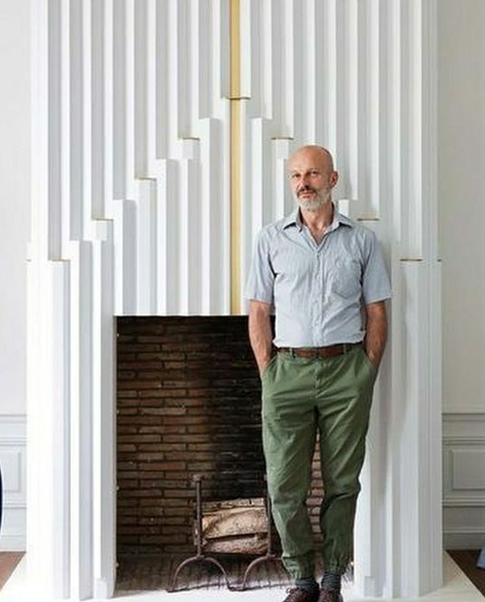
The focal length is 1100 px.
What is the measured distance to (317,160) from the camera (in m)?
4.12

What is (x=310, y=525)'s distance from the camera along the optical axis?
14.0 feet

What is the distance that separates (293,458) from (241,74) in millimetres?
1531

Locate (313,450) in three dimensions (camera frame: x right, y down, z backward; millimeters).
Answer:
(276, 579, -4276)

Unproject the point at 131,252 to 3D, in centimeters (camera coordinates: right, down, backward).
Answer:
(-44, -19, -434)

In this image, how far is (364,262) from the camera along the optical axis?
4.22 m

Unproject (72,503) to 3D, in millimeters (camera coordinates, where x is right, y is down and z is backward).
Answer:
(-666, 792, -4309)

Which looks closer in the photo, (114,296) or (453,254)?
(114,296)

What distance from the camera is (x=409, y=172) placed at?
440 cm

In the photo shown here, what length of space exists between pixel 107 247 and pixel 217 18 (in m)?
1.01

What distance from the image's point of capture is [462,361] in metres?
5.12

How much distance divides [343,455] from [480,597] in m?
0.81

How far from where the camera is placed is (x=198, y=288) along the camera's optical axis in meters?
4.36

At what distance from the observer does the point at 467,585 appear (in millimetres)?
4489

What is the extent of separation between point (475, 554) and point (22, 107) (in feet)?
9.50

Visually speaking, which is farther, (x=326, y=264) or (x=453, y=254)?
(x=453, y=254)

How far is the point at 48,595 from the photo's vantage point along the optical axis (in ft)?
14.1

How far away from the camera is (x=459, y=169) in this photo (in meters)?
5.09

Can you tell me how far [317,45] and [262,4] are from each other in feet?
0.90

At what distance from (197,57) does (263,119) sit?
358 millimetres

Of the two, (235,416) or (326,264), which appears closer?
(326,264)
